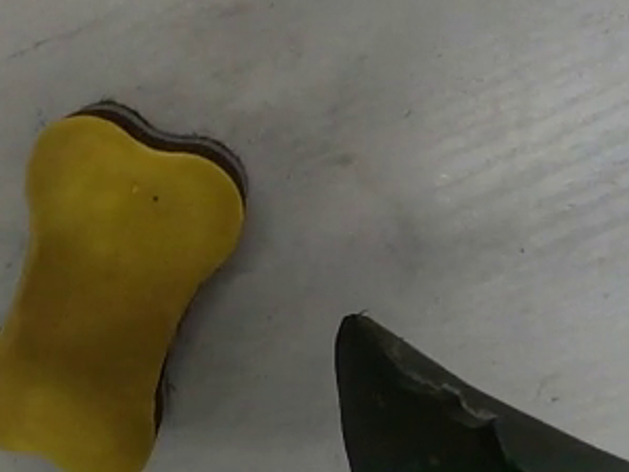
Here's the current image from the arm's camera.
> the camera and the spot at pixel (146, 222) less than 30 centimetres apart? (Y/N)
Y
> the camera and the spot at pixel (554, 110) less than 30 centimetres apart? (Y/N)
Y
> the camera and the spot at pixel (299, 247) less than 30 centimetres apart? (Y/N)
Y
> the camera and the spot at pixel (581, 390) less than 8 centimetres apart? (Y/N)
N
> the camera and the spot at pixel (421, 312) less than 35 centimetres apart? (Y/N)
Y
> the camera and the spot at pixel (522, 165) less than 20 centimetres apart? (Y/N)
Y
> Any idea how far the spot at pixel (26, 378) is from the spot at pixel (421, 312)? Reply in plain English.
Looks like 8.0 centimetres.
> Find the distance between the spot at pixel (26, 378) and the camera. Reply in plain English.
That's 15.3 centimetres.
